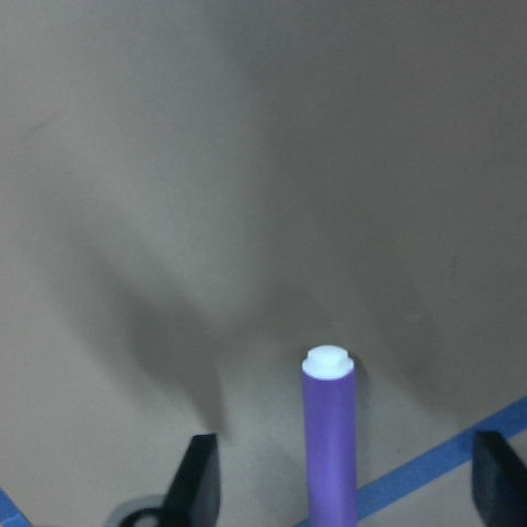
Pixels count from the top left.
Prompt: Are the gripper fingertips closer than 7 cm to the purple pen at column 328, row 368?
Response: yes

